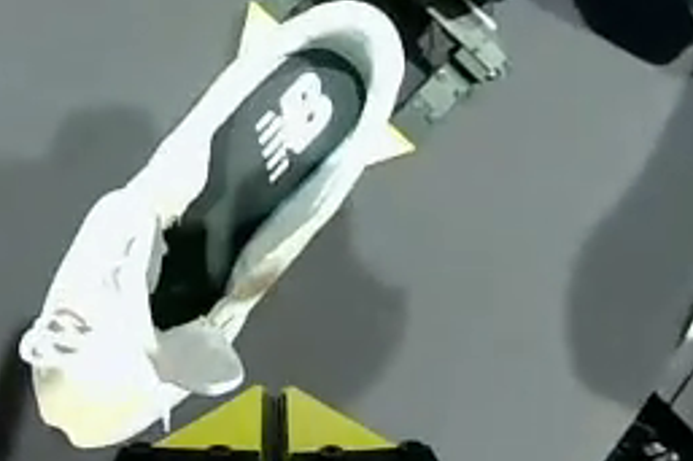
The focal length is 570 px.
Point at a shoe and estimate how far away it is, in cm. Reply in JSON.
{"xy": [281, 171], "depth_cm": 31.7}
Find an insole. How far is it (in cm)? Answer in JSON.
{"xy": [295, 119], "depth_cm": 31.7}
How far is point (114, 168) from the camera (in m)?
0.342
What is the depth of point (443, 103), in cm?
30.3
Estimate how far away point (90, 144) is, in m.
0.340
